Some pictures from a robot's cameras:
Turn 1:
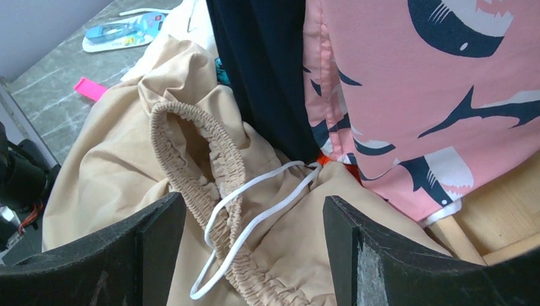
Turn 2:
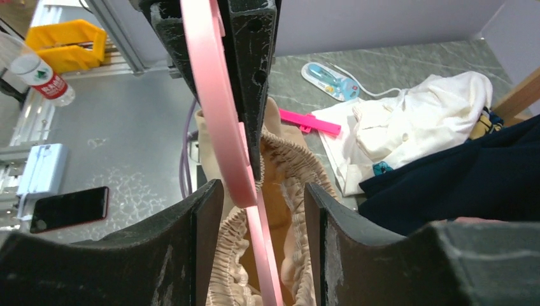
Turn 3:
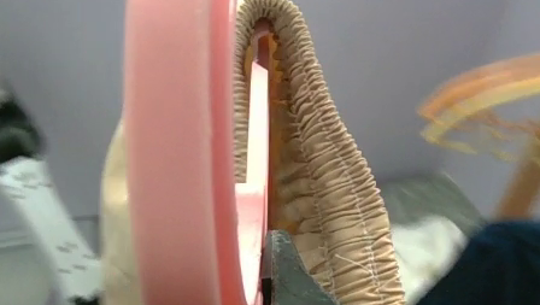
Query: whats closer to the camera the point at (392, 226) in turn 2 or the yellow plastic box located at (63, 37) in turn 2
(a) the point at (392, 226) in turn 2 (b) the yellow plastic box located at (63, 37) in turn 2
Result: (a)
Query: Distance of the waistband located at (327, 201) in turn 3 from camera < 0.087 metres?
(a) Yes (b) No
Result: (b)
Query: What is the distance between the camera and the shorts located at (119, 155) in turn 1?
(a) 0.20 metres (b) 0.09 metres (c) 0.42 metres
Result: (c)
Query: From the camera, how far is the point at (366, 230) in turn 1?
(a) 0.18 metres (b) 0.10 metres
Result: (b)
